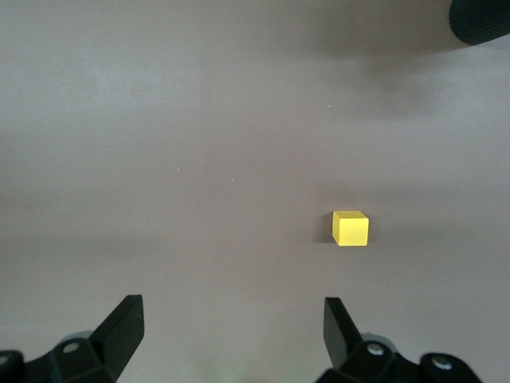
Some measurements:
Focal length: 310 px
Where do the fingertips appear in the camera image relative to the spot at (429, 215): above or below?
The fingertips appear below the spot at (429, 215) in the camera image.
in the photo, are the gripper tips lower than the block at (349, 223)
Yes.
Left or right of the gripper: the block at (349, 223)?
Right, no doubt.
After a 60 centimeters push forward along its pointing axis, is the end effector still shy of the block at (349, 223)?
No.
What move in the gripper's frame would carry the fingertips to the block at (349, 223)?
Shift 17.0 centimeters to the right, 3.3 centimeters down and 35.4 centimeters forward.
